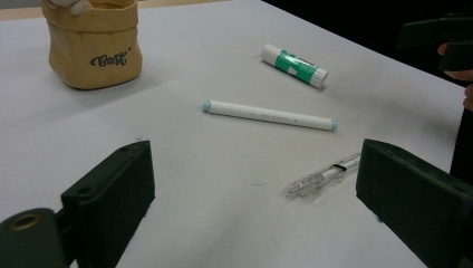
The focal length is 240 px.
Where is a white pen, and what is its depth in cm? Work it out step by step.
Pixel: (222, 108)
Opposite edges: (203, 105), (336, 126)
Apparent size = √((336 − 203)² + (126 − 105)²) = 135 px
Actual size ≈ 14.4 cm
Depth = focal length × actual size ÷ apparent size = 240 × 14.4 ÷ 135 = 25.6 cm
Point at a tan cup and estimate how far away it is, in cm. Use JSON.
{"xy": [96, 58], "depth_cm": 21.8}
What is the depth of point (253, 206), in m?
0.178
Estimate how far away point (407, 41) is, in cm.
25.9
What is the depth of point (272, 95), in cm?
29.7
